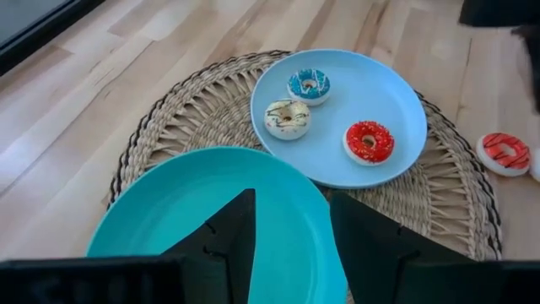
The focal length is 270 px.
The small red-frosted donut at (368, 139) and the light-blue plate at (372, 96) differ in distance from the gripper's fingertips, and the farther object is the light-blue plate.
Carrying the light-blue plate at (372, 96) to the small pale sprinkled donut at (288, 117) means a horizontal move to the left in the frame.
